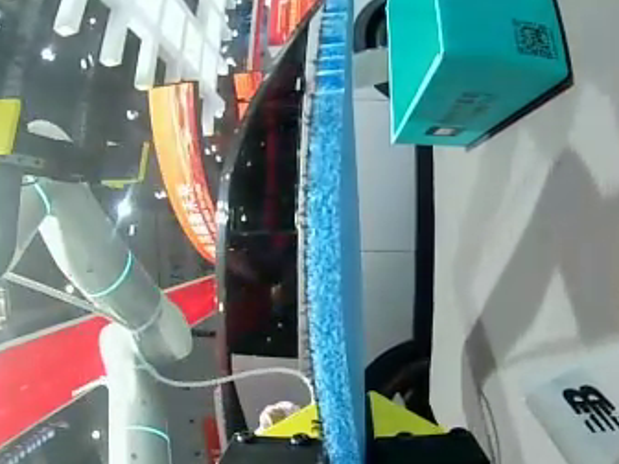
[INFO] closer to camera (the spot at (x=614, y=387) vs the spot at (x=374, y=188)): The spot at (x=614, y=387)
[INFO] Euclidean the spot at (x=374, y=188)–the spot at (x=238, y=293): 1.20 metres
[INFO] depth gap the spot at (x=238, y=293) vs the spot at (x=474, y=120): 2.24 metres
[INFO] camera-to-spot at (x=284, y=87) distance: 2.69 metres
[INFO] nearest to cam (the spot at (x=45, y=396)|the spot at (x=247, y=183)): The spot at (x=247, y=183)
